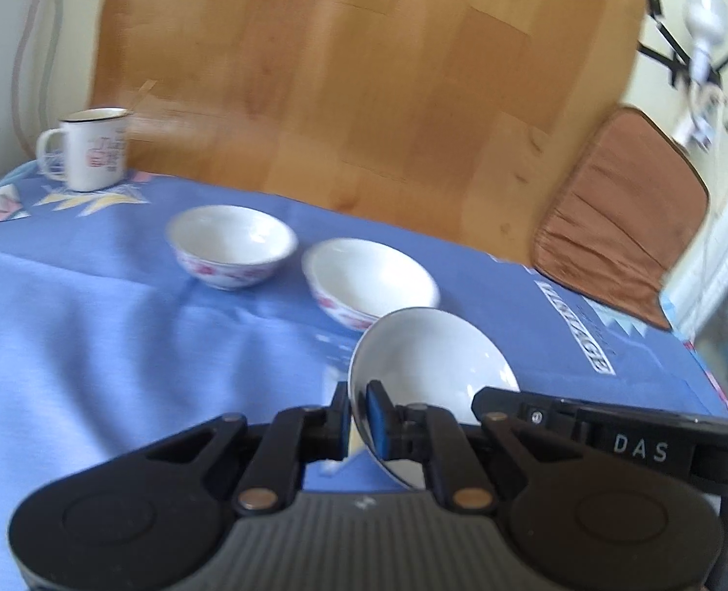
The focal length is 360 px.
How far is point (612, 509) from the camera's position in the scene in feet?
0.147

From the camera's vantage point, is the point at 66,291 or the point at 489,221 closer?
the point at 66,291

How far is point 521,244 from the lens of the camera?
519mm

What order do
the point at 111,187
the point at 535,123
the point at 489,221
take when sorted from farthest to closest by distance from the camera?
the point at 489,221
the point at 535,123
the point at 111,187

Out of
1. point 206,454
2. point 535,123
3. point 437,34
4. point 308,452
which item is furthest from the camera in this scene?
point 535,123

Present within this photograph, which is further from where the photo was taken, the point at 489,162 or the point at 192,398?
the point at 489,162

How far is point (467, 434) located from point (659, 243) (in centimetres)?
68.8

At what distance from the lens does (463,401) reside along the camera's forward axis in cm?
17.4

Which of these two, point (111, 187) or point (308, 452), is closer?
point (308, 452)

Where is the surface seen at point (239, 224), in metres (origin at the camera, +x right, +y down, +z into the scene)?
(-0.099, -0.057, 0.273)

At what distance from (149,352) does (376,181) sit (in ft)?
1.217

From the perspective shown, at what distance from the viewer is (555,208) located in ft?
1.611

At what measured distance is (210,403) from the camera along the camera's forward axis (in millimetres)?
172

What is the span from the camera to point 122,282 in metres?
0.213

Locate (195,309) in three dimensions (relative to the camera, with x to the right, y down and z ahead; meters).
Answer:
(-0.113, 0.009, 0.226)

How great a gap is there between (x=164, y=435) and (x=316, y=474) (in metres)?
0.077

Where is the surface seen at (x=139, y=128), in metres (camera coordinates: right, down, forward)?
(-0.312, -0.235, 0.396)

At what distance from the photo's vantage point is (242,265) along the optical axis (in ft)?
0.709

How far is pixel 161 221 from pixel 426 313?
0.262 metres

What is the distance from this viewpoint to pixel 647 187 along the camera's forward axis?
0.445 meters

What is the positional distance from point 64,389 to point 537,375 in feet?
1.096

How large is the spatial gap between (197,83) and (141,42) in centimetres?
11.8

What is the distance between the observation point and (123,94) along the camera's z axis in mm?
376
